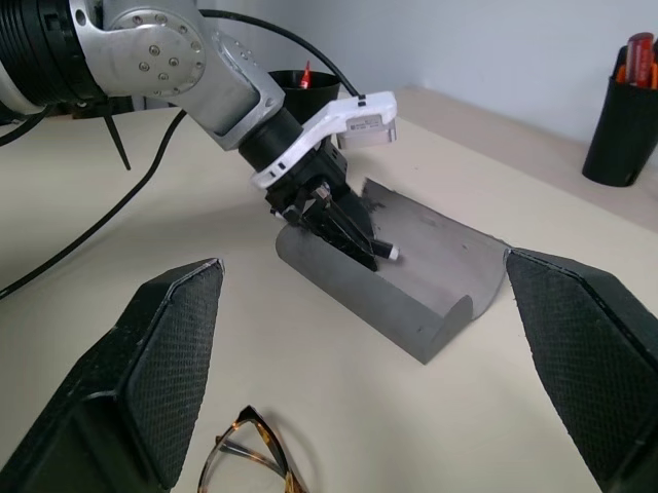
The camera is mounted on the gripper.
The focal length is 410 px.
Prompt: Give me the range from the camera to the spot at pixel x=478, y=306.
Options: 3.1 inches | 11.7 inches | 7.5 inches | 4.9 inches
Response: 11.7 inches

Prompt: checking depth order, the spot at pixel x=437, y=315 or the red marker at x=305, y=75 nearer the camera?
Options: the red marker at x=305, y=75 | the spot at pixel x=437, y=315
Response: the spot at pixel x=437, y=315

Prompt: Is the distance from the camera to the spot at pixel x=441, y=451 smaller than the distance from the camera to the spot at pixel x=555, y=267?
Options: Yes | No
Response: No

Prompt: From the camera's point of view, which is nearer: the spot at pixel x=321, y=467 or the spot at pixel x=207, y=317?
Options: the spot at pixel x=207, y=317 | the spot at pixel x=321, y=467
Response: the spot at pixel x=207, y=317

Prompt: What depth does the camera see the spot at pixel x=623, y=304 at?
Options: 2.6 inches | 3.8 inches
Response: 2.6 inches

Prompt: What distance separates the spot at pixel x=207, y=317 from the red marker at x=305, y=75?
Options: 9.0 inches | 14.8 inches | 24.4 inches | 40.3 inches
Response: 14.8 inches

